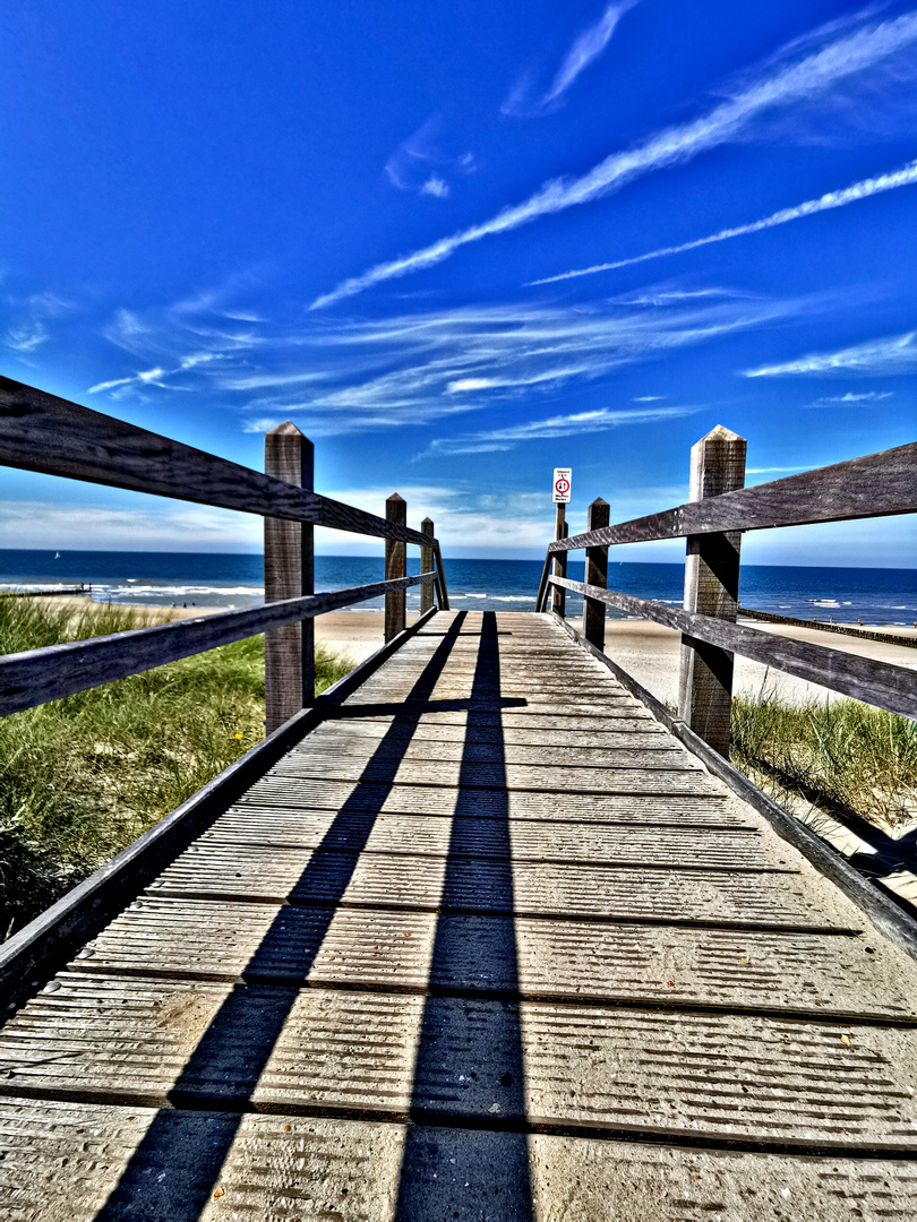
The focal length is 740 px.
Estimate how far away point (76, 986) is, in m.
1.514
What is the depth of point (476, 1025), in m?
1.470
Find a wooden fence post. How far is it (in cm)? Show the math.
Pixel: (711, 592)
Edge pixels: (705, 741), (718, 426)
Size in the image = √((718 - 705)² + (741 - 426)²) = 315 px
Physical size ≈ 102.7 cm
Depth = focal length × physical size / size in the image = 740 × 102.7 / 315 = 241.3 cm
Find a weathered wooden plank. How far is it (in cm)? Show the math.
Pixel: (502, 888)
Edge pixels: (164, 874), (849, 908)
Size in the image = √((849 - 164)² + (908 - 874)²) = 686 px
Physical size ≈ 163.0 cm
Depth = focal length × physical size / size in the image = 740 × 163.0 / 686 = 175.8 cm
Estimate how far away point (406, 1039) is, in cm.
144.5
